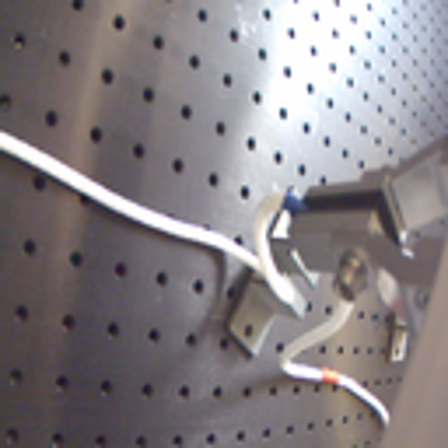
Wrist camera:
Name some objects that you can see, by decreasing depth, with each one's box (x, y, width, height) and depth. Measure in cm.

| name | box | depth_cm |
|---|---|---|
| metal bracket | [388, 315, 22, 49] | 35.4 |
| white cable | [340, 374, 48, 53] | 33.0 |
| metal bracket | [228, 273, 76, 84] | 24.1 |
| white cable | [0, 133, 259, 137] | 15.0 |

